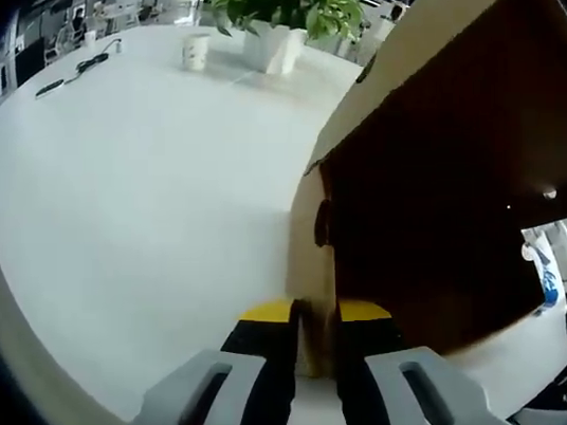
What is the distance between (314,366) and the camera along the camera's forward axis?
0.088m

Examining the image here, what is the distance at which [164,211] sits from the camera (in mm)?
192

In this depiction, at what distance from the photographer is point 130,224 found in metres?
0.175

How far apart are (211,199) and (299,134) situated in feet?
0.567

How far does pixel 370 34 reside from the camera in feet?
5.938

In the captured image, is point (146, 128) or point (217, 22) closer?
point (146, 128)

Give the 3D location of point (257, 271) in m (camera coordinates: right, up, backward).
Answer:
(-0.022, -0.048, -0.180)

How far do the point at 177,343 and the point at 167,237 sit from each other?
3.54 inches

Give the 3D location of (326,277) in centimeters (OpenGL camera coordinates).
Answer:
(1.9, -3.0, -9.8)

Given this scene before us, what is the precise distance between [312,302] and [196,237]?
122 millimetres

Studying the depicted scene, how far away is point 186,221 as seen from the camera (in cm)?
19.2

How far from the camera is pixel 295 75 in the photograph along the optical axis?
48.7 centimetres

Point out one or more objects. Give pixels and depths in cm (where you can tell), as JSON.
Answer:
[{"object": "shoe box lid", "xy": [459, 168]}, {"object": "large white table", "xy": [142, 200], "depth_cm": 19.3}, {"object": "dark cable", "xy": [87, 65]}, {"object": "white cup", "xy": [196, 52], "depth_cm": 36.4}]

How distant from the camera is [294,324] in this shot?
93mm

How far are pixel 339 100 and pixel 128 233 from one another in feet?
1.518

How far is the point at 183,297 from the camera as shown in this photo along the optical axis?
15.2 cm

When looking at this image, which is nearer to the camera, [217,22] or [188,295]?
[188,295]

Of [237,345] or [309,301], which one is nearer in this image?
[237,345]
